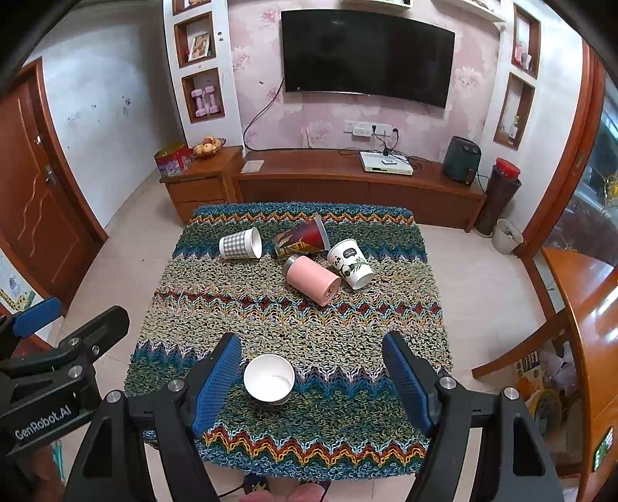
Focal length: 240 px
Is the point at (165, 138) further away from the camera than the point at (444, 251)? Yep.
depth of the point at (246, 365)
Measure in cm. 39.6 centimeters.
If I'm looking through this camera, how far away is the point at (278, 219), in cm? 62.7 centimeters.
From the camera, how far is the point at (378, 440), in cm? 30.7 centimeters.
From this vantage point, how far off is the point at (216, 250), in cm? 56.7 centimeters.
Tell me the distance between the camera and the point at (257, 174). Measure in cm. 136.0 centimeters.
